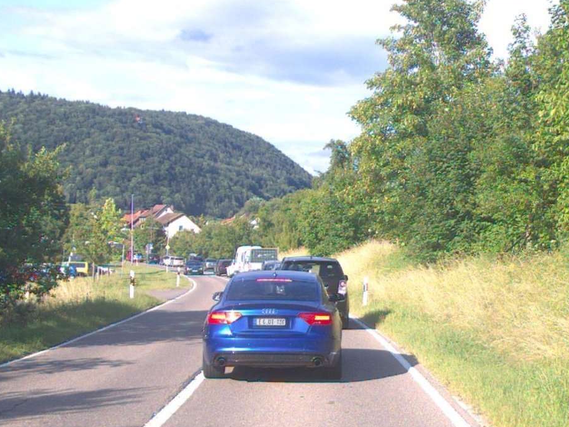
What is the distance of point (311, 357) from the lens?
12.3 meters

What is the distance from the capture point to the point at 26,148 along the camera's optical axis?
2379 centimetres

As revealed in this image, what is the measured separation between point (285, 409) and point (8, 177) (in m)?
14.7

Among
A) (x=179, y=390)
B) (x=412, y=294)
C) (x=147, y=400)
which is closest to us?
(x=147, y=400)

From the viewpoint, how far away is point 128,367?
14681mm

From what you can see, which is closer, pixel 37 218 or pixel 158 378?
pixel 158 378

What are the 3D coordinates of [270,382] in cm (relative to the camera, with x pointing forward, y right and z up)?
(1285, -18, -206)

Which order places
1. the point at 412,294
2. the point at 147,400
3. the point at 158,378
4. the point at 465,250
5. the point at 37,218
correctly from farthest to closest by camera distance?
the point at 465,250
the point at 412,294
the point at 37,218
the point at 158,378
the point at 147,400

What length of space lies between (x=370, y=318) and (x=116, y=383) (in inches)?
570

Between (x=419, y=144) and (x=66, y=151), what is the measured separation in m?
21.0

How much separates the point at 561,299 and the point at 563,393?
895cm

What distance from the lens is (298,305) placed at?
12.5 meters

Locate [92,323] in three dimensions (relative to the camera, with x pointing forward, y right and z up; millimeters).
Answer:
(22491, -4173, -2295)

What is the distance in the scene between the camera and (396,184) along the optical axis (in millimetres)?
46505

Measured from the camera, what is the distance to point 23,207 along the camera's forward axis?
23.9 metres

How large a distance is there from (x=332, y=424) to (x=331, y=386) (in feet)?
9.55

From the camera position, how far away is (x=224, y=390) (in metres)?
12.1

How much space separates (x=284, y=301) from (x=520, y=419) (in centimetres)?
410

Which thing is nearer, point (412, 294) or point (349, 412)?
point (349, 412)

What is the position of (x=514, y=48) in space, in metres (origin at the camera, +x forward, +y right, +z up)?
(30.76, 7.12, 4.89)

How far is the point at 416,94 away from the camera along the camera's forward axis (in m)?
48.0

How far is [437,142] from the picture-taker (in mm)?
42859

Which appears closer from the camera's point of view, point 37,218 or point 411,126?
point 37,218
